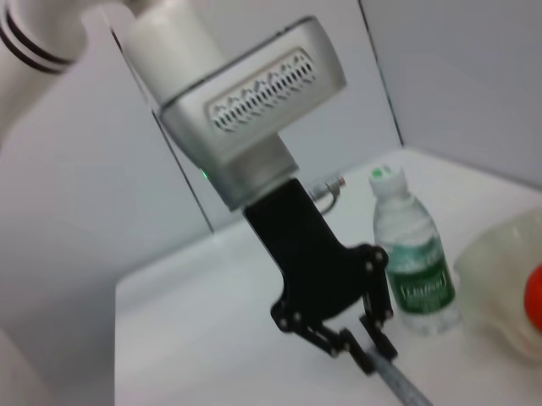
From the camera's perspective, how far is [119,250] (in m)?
0.918

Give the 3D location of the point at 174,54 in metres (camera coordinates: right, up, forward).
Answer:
(-0.063, 0.092, 0.317)

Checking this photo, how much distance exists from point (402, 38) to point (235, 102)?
1.949ft

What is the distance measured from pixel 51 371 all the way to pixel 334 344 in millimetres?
760

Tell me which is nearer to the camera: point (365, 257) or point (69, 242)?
point (365, 257)

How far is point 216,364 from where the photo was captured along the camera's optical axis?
59.2cm

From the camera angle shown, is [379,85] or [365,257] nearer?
[365,257]

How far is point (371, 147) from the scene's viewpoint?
0.971 m

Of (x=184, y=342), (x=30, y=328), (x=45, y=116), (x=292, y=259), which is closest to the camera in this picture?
(x=292, y=259)

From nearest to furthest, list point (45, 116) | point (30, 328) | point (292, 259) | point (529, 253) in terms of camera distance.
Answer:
point (292, 259)
point (529, 253)
point (45, 116)
point (30, 328)

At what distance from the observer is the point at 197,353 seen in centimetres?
62.7

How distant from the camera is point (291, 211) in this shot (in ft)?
1.194

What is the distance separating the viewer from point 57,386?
979 millimetres

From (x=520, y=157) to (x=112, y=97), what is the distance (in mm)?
615

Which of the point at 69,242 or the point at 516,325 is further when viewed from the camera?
the point at 69,242

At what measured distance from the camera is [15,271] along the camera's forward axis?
883mm

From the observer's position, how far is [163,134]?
34.24 inches

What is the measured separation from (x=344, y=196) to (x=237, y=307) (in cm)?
29.4

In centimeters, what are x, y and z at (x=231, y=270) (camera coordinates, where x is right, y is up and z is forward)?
(-6.9, -10.1, 78.5)

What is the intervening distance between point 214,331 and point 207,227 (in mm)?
317

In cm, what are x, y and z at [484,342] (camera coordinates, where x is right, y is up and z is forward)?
(19.2, -12.8, 47.8)

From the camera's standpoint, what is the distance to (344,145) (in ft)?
3.141

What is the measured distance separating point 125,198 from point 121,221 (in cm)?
4.3
